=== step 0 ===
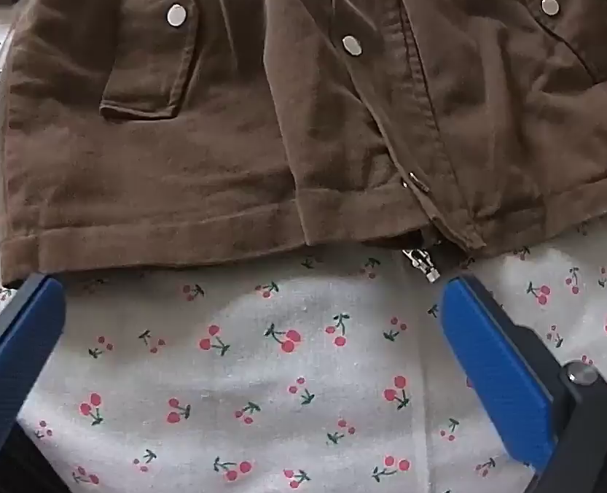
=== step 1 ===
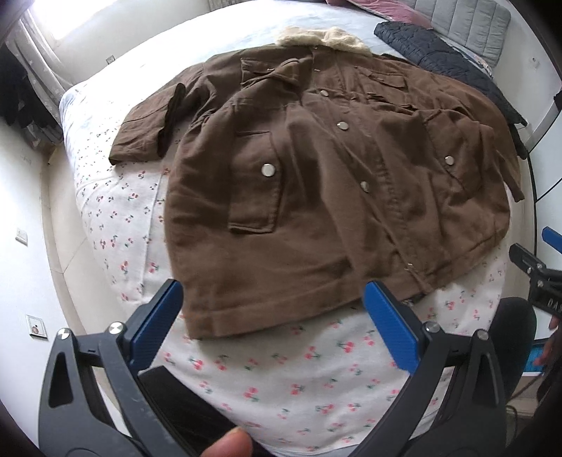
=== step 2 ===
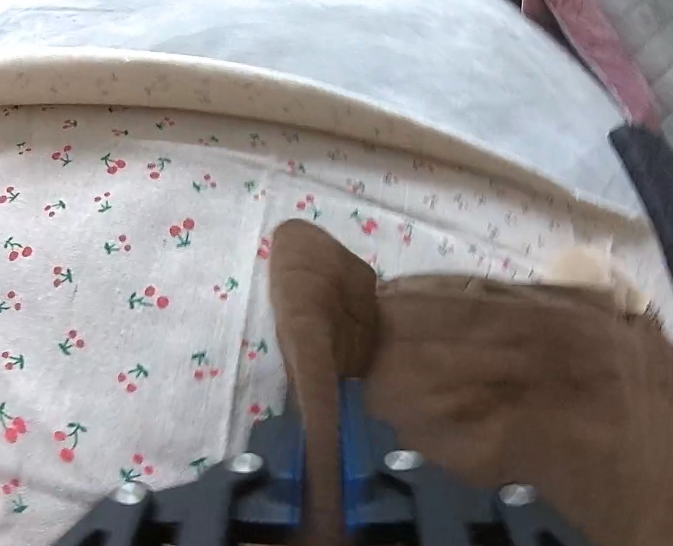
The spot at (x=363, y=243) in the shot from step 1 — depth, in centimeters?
18.3
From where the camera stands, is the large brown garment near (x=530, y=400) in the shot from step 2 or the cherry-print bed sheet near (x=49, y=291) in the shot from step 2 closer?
cherry-print bed sheet
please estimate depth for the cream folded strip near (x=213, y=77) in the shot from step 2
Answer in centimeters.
18.5
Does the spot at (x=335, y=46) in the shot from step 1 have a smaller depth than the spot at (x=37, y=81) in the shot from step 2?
No
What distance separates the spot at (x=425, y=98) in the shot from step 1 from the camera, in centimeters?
31.0
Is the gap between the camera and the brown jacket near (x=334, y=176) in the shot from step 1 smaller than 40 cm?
Yes
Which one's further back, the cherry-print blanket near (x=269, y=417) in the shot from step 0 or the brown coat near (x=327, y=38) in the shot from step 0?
brown coat
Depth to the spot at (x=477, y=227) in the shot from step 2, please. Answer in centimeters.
24.7
